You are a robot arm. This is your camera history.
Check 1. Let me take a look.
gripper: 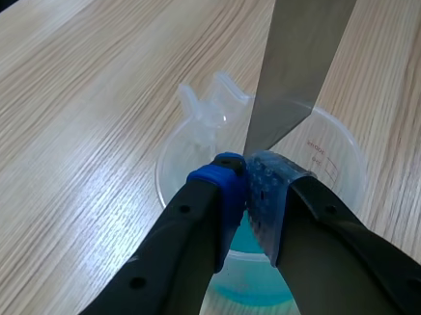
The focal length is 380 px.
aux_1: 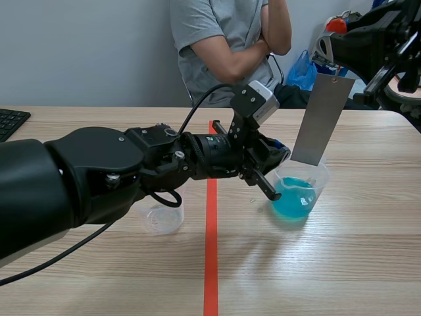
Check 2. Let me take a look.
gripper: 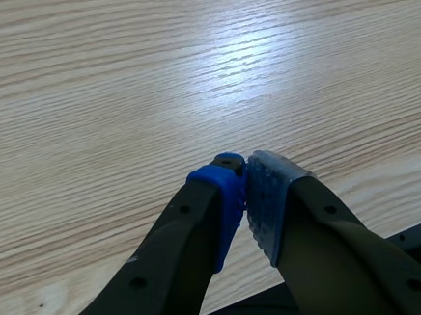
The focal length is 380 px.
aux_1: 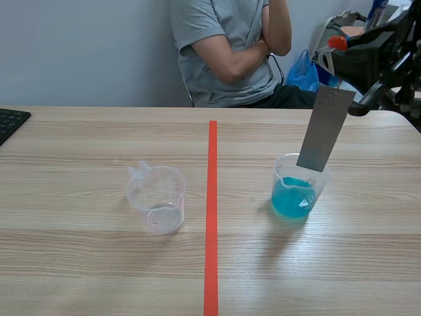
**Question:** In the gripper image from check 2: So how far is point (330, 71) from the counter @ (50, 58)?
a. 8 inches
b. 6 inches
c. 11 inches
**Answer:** b.

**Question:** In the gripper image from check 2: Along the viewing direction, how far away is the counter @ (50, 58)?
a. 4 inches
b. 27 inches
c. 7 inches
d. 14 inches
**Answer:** c.

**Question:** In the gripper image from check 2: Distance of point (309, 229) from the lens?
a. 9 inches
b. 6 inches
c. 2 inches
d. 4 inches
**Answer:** d.

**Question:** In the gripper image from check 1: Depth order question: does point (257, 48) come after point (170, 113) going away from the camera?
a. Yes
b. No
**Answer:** a.

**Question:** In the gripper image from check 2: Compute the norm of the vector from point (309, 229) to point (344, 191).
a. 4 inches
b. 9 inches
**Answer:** a.

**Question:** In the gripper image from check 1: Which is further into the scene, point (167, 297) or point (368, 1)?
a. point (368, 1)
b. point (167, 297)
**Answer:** a.

